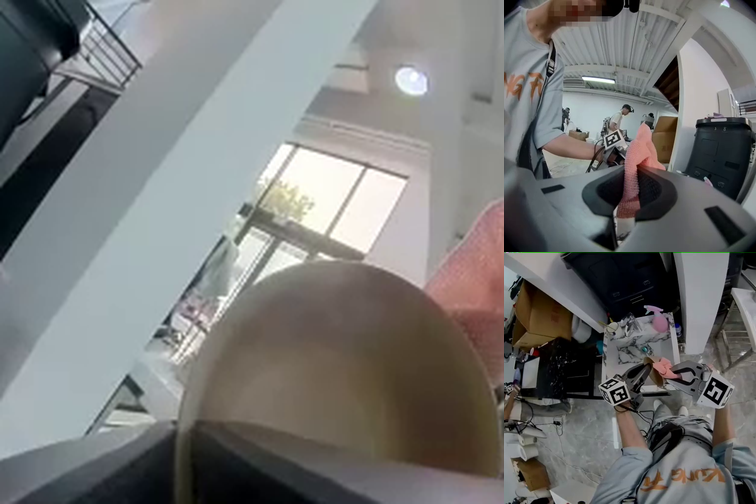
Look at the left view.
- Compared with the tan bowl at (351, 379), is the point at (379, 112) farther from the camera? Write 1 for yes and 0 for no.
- 1
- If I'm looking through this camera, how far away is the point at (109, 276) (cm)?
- About 48.5 centimetres.
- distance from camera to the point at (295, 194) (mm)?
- About 6658 millimetres.
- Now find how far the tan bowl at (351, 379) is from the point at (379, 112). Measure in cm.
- About 568.4 centimetres.
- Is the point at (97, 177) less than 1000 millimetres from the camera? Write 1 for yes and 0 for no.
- 1
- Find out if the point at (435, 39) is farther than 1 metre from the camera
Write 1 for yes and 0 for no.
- 1
